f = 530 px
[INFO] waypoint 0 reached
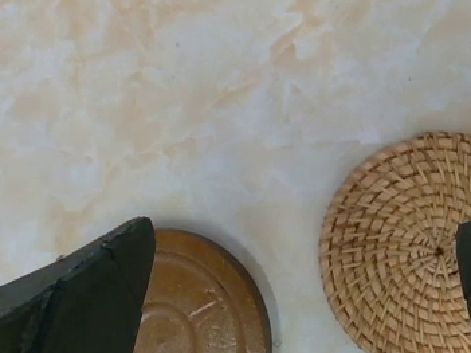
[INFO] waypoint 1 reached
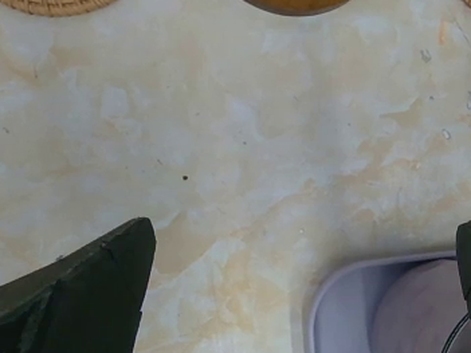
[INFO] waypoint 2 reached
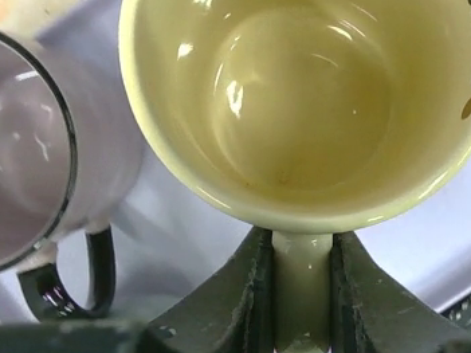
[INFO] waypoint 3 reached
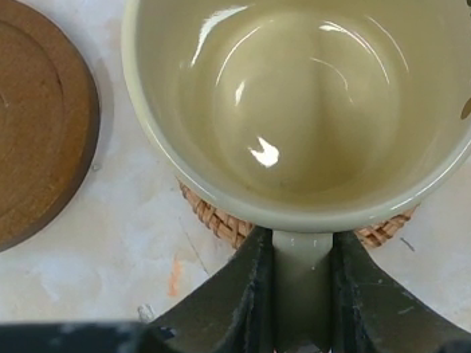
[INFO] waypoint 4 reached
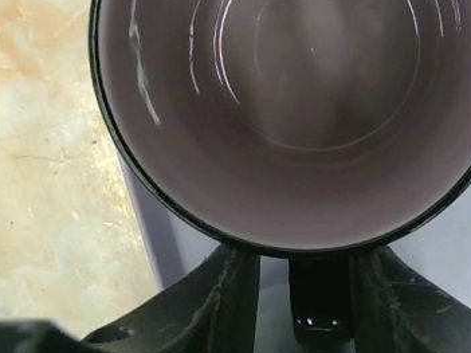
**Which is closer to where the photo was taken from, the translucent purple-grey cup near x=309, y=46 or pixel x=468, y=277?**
translucent purple-grey cup near x=309, y=46

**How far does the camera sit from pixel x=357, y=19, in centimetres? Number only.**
13.9

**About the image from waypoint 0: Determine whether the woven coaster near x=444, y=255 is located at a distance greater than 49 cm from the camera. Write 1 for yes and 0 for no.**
0

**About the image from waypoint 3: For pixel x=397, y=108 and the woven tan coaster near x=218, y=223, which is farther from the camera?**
woven tan coaster near x=218, y=223

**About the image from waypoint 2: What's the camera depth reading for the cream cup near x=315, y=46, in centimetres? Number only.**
13.9

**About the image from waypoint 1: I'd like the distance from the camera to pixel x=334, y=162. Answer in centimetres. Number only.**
28.7

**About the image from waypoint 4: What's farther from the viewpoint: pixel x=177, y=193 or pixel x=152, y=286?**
pixel x=152, y=286

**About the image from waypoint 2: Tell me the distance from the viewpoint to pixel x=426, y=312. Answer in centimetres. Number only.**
8.1

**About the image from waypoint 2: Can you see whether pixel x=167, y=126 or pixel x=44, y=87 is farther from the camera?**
pixel x=44, y=87

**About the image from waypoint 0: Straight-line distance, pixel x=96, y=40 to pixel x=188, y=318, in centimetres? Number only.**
15.5

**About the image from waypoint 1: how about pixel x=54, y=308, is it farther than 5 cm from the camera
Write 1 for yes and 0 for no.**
1

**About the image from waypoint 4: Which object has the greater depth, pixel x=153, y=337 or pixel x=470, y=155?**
pixel x=470, y=155

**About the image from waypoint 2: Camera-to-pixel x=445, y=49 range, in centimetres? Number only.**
11.3

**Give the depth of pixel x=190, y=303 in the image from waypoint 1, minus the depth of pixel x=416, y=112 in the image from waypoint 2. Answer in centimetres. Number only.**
15.8

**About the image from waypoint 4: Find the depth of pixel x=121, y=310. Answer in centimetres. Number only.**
23.0

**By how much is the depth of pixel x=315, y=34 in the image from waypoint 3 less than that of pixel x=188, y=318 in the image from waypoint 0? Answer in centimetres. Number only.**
11.4

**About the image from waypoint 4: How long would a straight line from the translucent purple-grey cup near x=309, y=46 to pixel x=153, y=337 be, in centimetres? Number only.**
9.6

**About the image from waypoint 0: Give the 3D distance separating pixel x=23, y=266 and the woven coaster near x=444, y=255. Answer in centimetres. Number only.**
21.6

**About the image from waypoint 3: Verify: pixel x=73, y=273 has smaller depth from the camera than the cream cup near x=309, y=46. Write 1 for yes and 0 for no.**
0

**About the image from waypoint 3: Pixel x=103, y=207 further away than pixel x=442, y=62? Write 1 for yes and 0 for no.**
1

